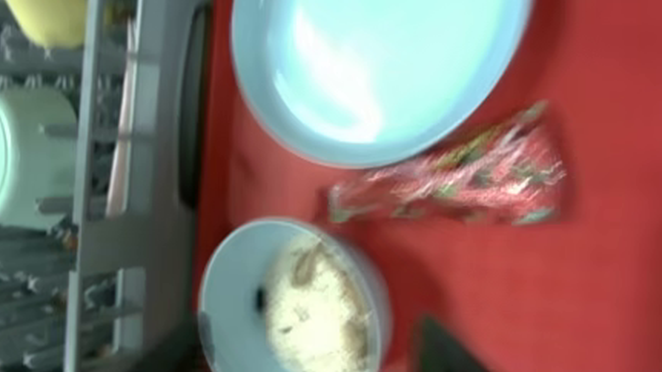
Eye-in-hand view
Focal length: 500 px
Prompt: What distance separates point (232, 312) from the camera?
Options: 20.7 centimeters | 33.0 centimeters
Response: 33.0 centimeters

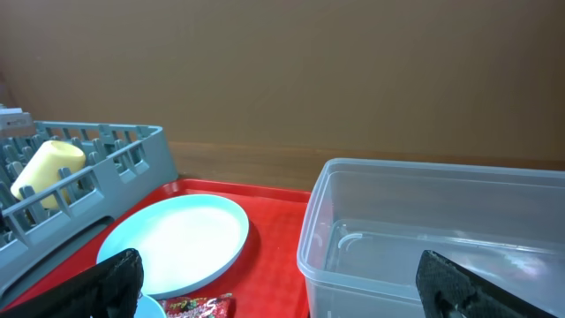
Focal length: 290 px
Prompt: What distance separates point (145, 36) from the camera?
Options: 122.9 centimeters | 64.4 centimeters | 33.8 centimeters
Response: 64.4 centimeters

